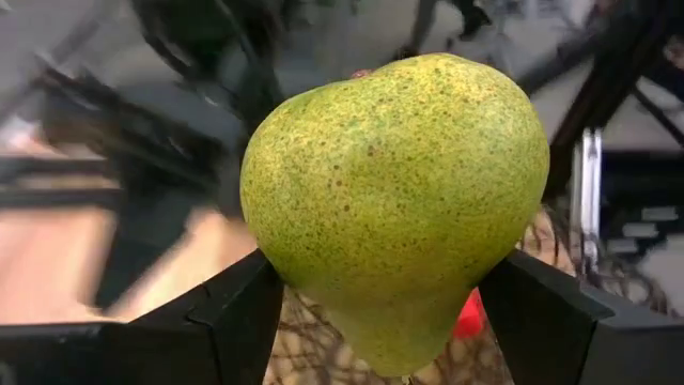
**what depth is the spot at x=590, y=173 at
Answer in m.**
0.38 metres, roughly.

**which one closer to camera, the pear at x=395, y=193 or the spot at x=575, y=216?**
Looks like the pear at x=395, y=193.

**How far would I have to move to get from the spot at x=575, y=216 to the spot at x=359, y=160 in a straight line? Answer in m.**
Approximately 0.41 metres.

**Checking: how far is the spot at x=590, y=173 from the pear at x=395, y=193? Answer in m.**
It's about 0.40 metres.

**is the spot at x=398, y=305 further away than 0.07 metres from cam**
yes

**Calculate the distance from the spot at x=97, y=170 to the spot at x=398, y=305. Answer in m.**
Close to 0.54 metres.

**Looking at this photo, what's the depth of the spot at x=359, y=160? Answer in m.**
Around 0.07 metres.

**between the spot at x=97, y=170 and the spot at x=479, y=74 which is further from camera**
My answer is the spot at x=97, y=170.

